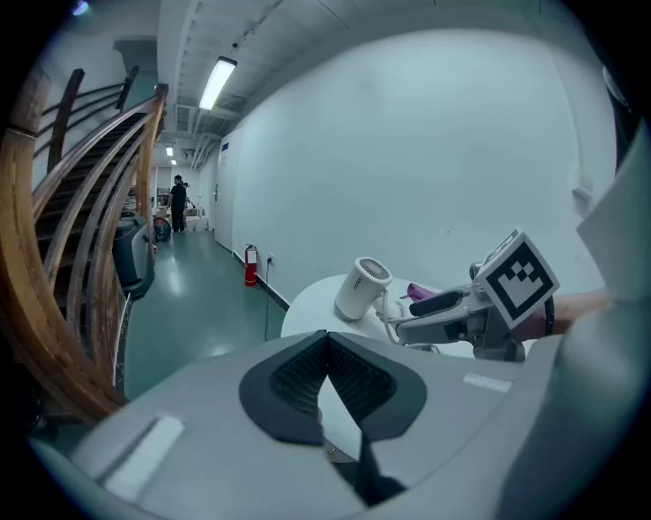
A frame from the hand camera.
For the surface at (280, 153) and the surface at (194, 261), which is farther from the camera? -> The surface at (194, 261), it's more distant.
For the surface at (445, 334) and the surface at (245, 234), which is farther from the camera? -> The surface at (245, 234), it's more distant.
For the surface at (234, 132) and the surface at (347, 140), which is farther from the camera? -> The surface at (234, 132), it's more distant.
Please tell me the depth of the surface at (242, 275) as seen from the camera. A rough figure will do. -> Roughly 1.9 m from the viewpoint.
Report the point-to-point distance between the surface at (194, 261) and the surface at (445, 334). A rough figure will do. -> Straight line: 3.0 m.
